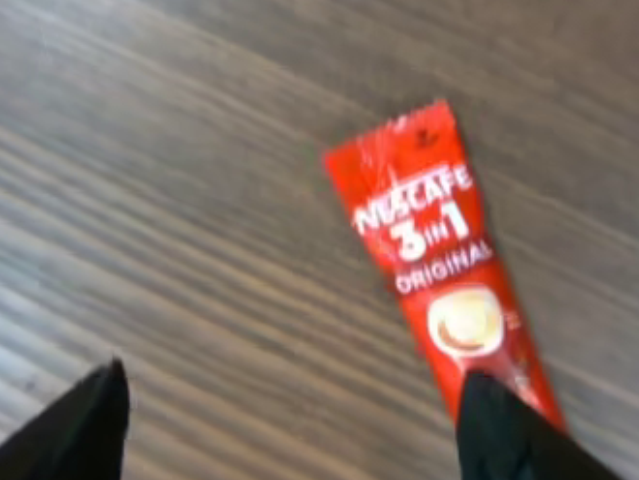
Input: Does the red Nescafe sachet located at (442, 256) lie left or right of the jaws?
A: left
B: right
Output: B
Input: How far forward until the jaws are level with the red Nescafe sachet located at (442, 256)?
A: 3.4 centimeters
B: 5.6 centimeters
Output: B
